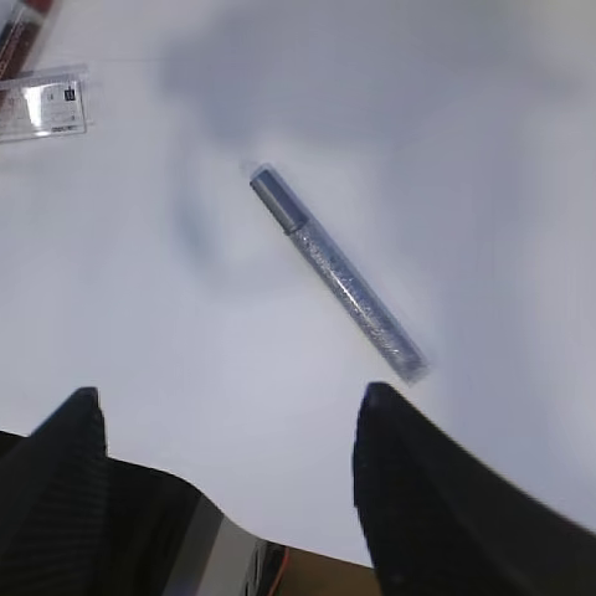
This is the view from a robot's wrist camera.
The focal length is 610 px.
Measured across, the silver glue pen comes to 1.8 centimetres.
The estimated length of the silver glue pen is 13.2 centimetres.
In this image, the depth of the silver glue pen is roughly 29.8 centimetres.
